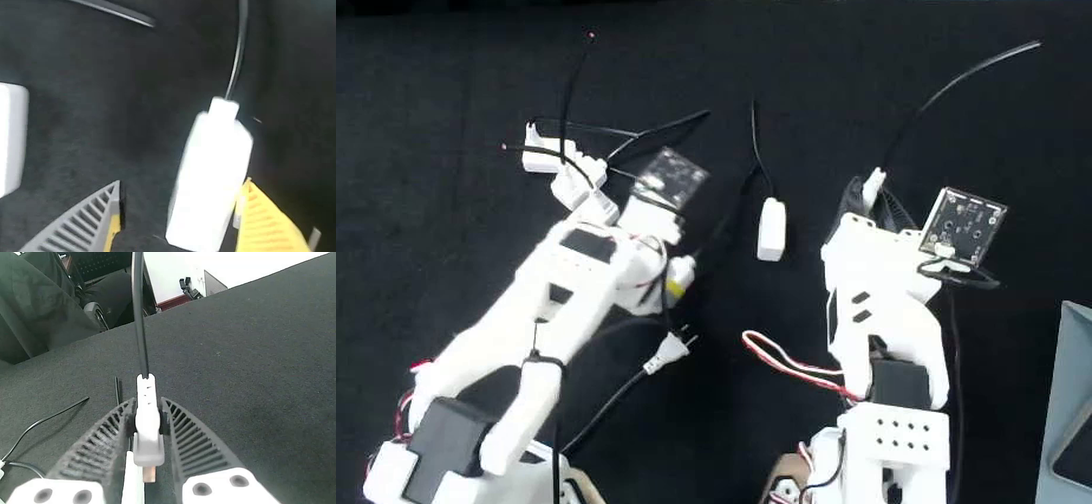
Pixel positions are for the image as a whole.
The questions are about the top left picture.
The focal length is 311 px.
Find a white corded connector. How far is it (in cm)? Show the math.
Location: (210, 177)
Opposite edges: (190, 251), (232, 101)
Span in the image = √((232 − 190)² + (251 − 101)²) = 156 px
Physical span ≈ 6.0 cm
Depth = focal length × physical span / span in the image = 311 × 6.0 / 156 = 12.0 cm
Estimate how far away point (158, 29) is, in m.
0.134
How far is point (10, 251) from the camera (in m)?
0.151
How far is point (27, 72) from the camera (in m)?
0.140
